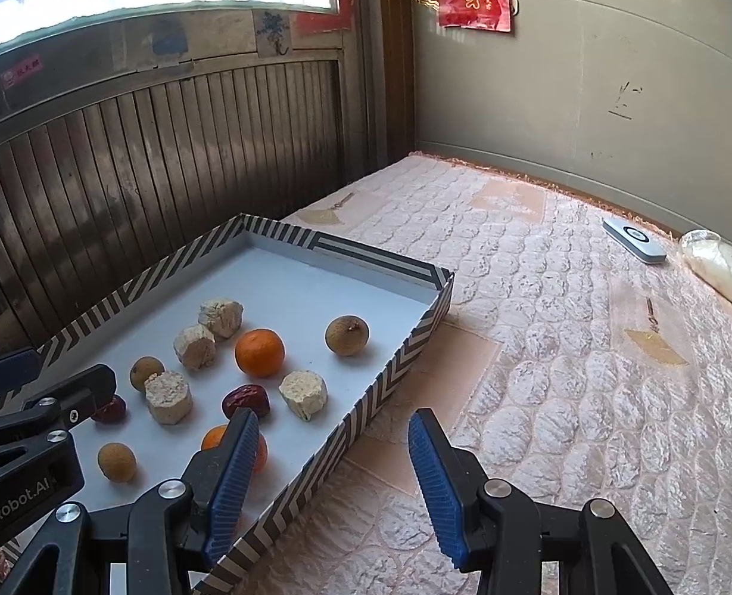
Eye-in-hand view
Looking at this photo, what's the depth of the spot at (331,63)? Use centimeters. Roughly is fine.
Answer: Roughly 57 cm.
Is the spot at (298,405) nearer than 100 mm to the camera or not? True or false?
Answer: False.
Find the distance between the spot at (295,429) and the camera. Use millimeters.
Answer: Roughly 196 mm.
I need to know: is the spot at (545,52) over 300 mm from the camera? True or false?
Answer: True.
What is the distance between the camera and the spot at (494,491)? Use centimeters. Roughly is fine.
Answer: Roughly 7 cm.
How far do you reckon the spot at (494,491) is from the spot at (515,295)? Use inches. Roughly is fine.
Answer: Roughly 10 in.
